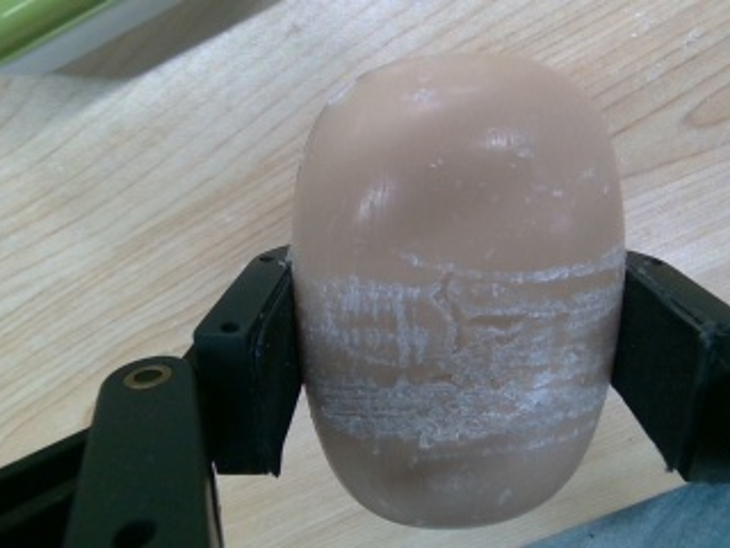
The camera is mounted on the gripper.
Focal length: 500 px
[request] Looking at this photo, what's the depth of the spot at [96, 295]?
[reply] 16.4 centimeters.
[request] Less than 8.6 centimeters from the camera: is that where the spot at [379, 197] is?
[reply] Yes.
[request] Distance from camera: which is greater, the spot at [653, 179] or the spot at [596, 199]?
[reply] The spot at [653, 179].
